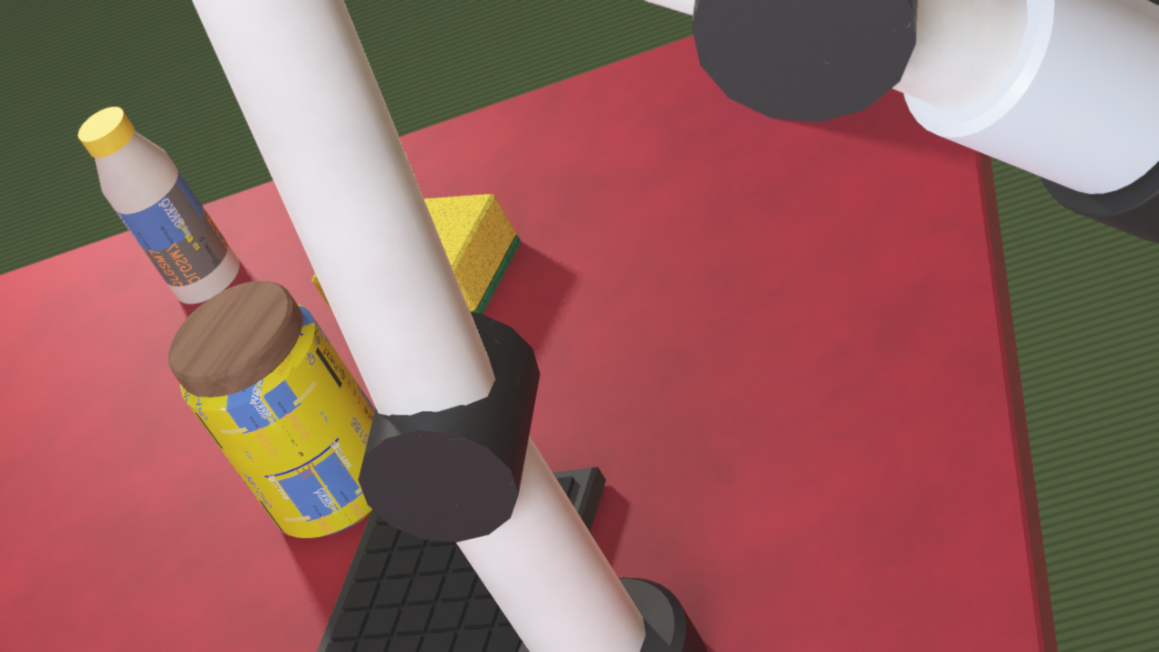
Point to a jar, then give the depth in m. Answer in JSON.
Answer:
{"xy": [277, 405], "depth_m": 1.330}

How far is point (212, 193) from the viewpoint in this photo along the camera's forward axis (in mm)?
3331

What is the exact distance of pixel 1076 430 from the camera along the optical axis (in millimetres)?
2388

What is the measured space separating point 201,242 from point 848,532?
0.524 metres

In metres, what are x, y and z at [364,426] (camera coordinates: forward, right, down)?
(1.373, -0.112, 0.052)

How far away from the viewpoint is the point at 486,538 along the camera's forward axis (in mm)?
1118

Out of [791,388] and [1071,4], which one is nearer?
[1071,4]

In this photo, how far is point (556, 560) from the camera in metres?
1.134

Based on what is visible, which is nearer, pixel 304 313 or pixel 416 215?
pixel 416 215

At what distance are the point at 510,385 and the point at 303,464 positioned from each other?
283 millimetres

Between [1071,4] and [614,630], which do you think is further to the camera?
[614,630]

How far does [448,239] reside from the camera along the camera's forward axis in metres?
1.474

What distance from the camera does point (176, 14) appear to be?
3728 millimetres

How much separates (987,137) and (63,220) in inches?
107.11

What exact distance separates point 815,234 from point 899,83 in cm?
57.6

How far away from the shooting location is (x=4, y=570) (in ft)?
4.905

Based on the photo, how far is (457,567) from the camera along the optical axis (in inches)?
51.35

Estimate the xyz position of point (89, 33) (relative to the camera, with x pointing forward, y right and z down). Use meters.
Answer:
(3.800, -0.705, -0.421)
